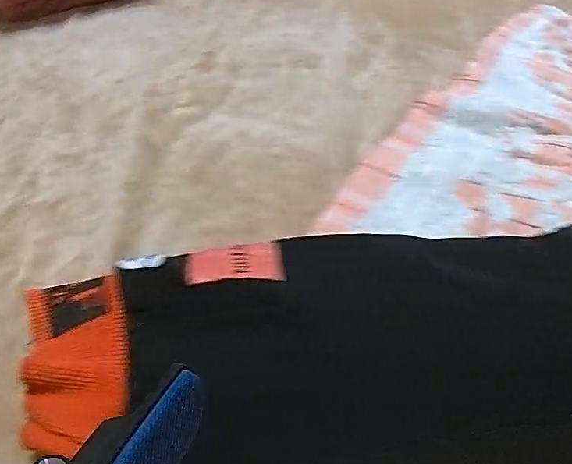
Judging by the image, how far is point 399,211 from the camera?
10.09 inches

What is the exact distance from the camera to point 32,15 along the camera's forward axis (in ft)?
1.70

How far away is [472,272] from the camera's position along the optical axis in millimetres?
216

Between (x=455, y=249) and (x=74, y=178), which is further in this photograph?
(x=74, y=178)

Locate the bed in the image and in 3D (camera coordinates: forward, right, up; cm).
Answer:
(44, 149), at (31.4, -17.8, 5.8)

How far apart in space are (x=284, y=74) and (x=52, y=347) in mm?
272

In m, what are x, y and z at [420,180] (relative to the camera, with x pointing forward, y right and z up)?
(0.274, 0.078, 0.031)

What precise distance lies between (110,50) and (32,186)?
20.1cm

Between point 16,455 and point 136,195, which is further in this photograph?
point 136,195

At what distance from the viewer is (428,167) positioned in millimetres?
280

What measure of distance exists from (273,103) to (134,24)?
239mm

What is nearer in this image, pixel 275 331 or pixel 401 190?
pixel 275 331

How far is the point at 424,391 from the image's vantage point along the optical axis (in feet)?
0.56

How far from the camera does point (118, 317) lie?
0.20 m

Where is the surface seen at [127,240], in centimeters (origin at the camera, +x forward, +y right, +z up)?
(25.0, -8.6, -0.4)

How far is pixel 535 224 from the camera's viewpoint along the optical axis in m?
0.25

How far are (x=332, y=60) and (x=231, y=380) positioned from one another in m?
0.29

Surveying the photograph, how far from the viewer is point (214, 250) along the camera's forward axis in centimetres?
22.4
